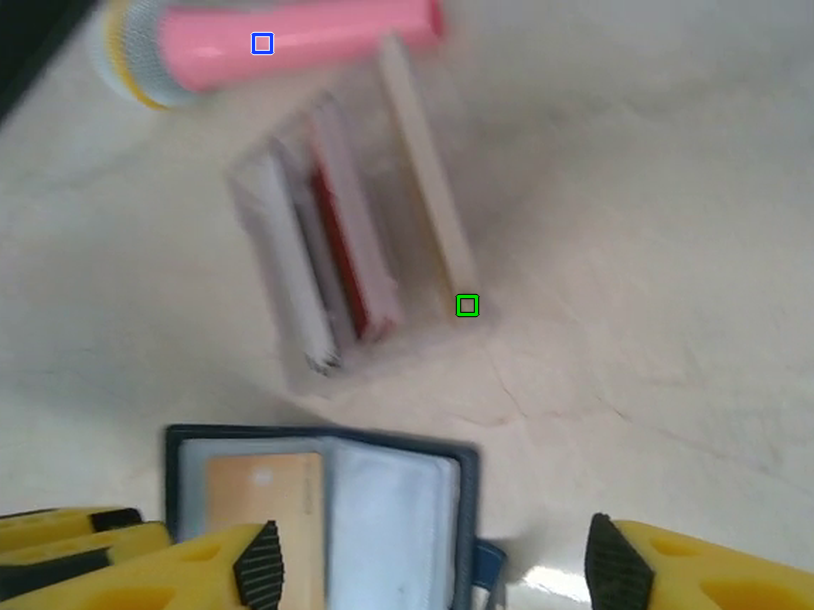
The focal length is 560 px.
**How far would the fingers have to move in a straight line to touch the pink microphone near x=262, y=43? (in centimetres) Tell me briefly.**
Close to 24.6 centimetres.

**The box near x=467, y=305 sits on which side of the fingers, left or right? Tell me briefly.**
right

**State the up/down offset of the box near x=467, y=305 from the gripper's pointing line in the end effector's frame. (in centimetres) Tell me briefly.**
Estimate: 0.4 centimetres up.

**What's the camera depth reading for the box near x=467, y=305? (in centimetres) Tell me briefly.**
About 17.8 centimetres.

